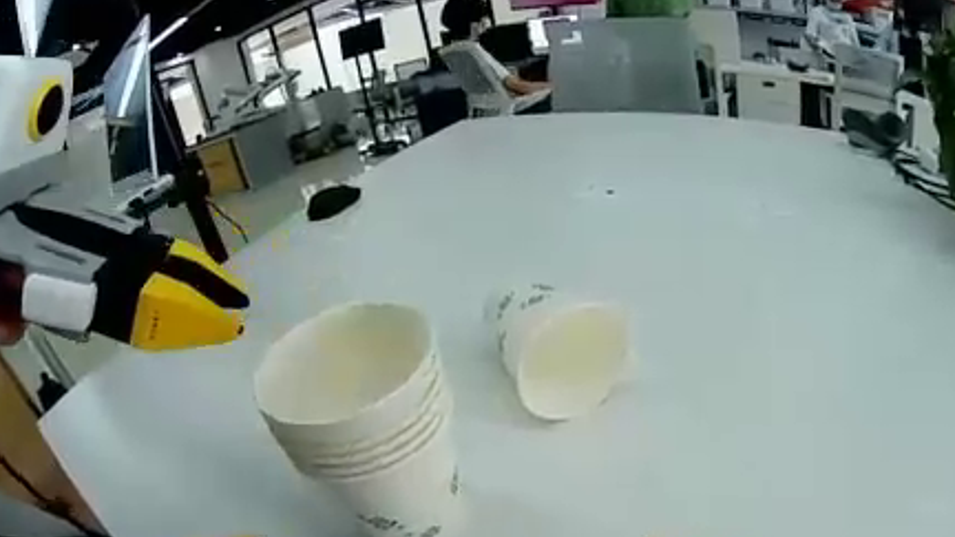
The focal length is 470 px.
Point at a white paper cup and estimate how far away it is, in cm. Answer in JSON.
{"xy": [564, 348], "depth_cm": 26.3}
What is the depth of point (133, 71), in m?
0.459
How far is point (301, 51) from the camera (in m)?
4.776
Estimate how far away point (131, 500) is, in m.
0.276
